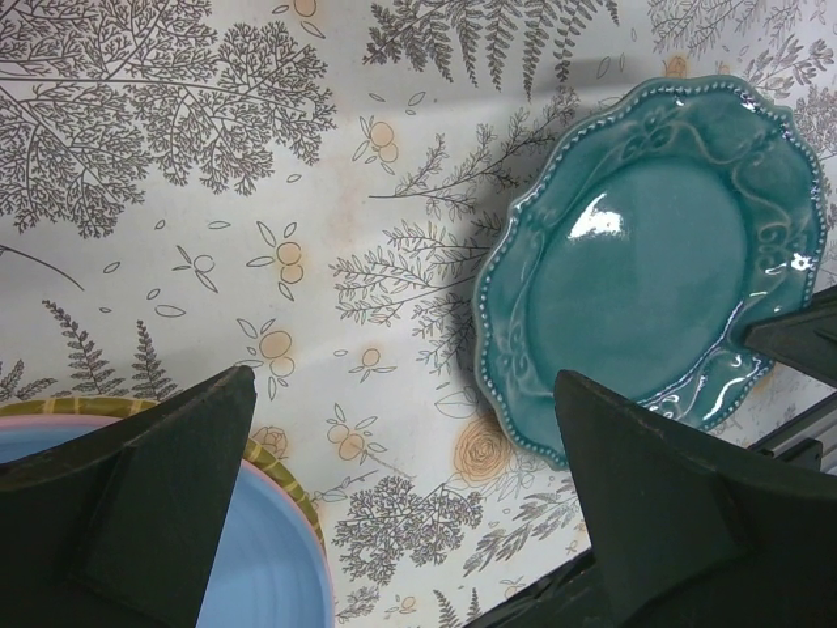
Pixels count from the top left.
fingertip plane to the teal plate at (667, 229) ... 118 millimeters.
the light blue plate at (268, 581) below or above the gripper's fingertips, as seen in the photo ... Below.
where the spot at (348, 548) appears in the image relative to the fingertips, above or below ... Below.
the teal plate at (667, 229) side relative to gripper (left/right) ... Right.
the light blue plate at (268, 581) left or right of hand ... Left.
